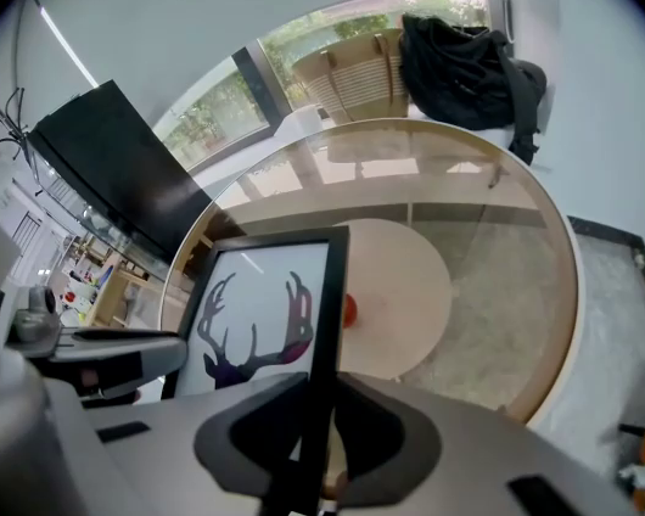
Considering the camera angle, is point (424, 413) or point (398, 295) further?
point (398, 295)

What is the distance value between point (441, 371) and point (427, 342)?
77 millimetres

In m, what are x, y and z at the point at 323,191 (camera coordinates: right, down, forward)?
(0.001, -0.184, 0.498)

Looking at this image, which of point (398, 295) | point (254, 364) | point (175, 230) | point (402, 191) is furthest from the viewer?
point (175, 230)

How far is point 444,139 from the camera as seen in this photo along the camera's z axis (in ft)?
0.909

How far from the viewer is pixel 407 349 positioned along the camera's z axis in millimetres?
291

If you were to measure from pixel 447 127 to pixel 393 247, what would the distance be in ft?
0.899

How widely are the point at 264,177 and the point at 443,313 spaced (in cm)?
50.7

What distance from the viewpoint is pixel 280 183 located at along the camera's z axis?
0.459 metres

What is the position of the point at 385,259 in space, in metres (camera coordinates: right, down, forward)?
(0.144, 0.003, 0.410)

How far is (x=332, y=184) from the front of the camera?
1.587 feet

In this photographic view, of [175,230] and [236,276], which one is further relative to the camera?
[175,230]

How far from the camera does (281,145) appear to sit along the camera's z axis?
2.112 ft

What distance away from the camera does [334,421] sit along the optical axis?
0.087 m

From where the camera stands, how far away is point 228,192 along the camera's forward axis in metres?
0.399

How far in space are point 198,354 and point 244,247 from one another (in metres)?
0.103

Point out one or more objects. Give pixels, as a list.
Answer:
- black bag (469, 65)

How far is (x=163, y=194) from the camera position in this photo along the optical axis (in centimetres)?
58.6
